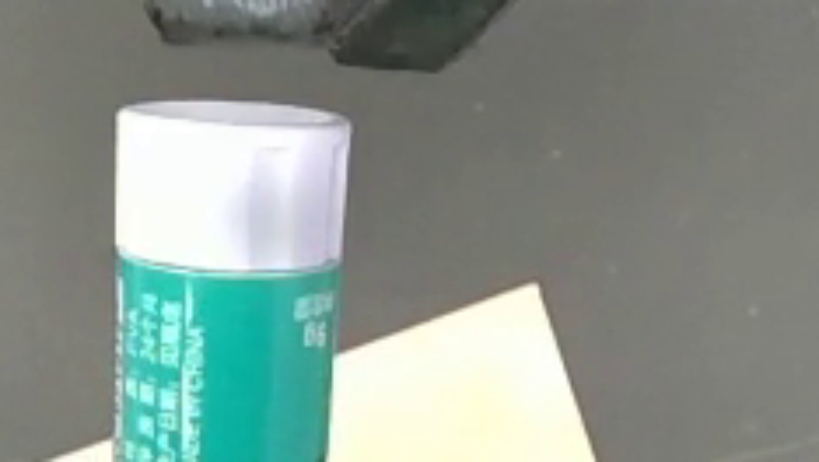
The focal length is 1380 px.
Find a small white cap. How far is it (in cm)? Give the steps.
Location: (229, 183)
Opposite edges: (117, 187), (344, 187)
Size in pixels = 344 - 117 = 227 px
Physical size ~ 1.9 cm
Distance from the camera = focal length * physical size / size in pixels = 1380 * 1.9 / 227 = 11.6 cm
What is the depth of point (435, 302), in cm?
40.7
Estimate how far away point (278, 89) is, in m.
0.395
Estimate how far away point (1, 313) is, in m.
0.381
